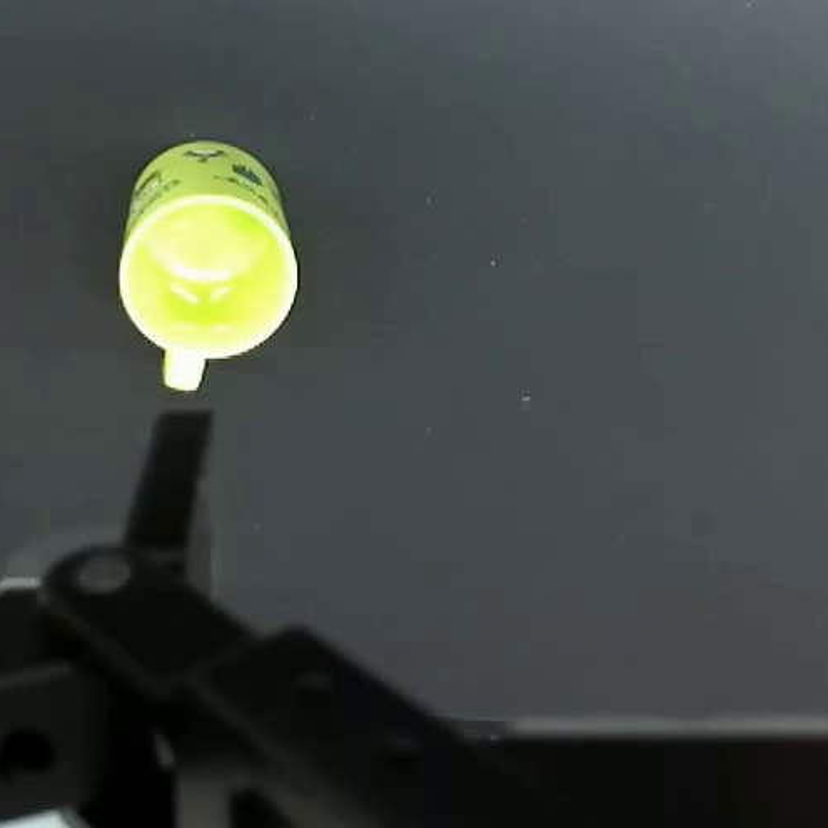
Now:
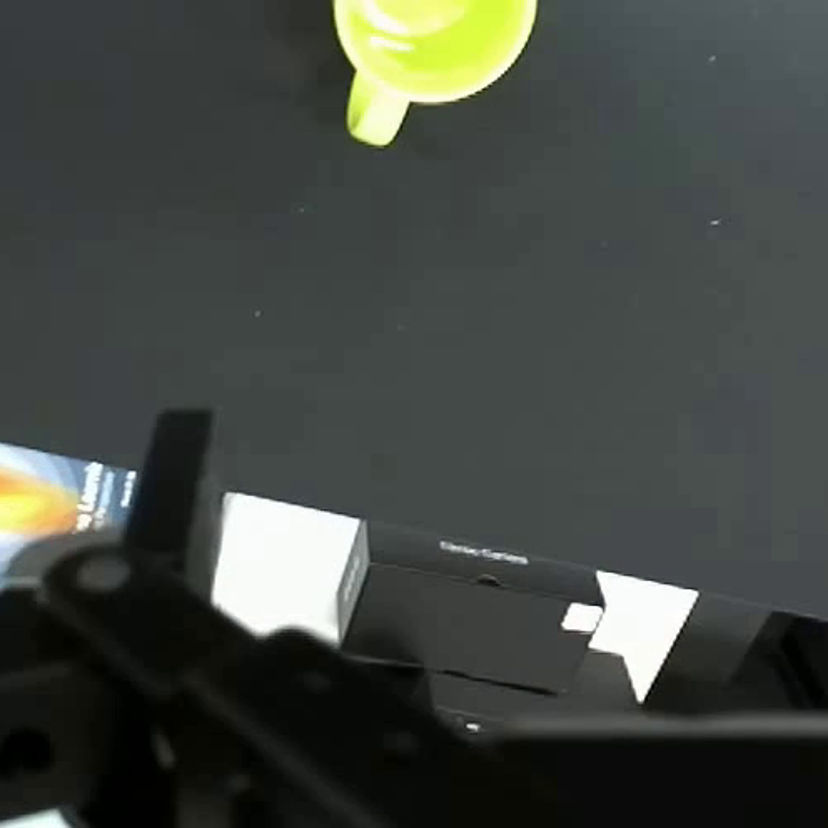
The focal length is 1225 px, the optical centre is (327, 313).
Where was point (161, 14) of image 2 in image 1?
out of view
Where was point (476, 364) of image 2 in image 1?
[335, 551]
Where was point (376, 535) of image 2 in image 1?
hidden
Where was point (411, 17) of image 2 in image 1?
[201, 279]
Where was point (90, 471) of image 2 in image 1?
hidden
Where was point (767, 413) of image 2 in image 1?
[614, 558]
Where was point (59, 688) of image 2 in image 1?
on the gripper
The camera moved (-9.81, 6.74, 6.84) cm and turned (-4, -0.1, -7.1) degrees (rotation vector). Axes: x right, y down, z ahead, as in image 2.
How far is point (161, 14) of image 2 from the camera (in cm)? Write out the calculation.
Same point in image 1: out of view, so can't triangulate
Estimated depth ≈ 61.8 cm
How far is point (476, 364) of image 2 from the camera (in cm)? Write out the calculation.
Same point in image 1: (335, 551)
Lens distortion: small
With the camera's turn undone = (335, 551) rotated by (4, 0.1, 7.1) degrees = (313, 463)
Disparity in x = 313 − 476 = -163 px
Pixels from centre = 313 − 327 = -14 px
Depth = (focal length × move right − pixels from centre × move ahead) ÷ disparity = (1225 × (-9.81) − (-14) × 6.84) ÷ (-163) = (-12017.25 − (-95.76)) ÷ (-163) = -11921.49 ÷ (-163) = 73.1 cm
